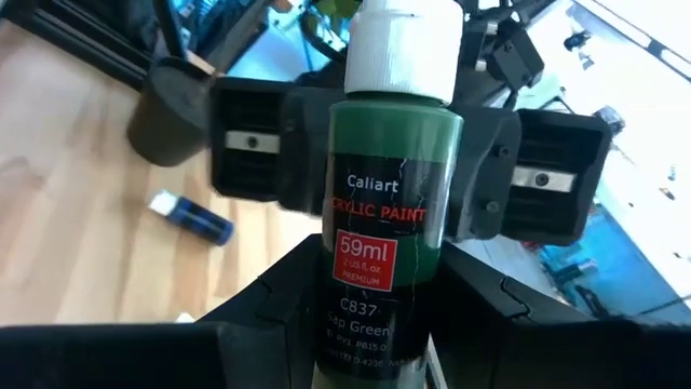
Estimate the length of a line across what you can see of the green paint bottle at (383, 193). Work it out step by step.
Actual size ≈ 2.9 cm
Opposite edges: (325, 190), (448, 198)
Size in pixels = √((448 - 325)² + (198 - 190)²) = 123 px
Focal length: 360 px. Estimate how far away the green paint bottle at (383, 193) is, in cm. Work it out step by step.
Distance = focal length · actual size / size in pixels = 360 · 2.9 / 123 = 8.5 cm
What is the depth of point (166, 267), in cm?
38.3
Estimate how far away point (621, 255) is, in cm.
365.5
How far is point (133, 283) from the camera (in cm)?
34.7
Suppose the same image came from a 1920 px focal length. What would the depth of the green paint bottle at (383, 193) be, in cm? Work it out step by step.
Distance = focal length · actual size / size in pixels = 1920 · 2.9 / 123 = 45.3 cm
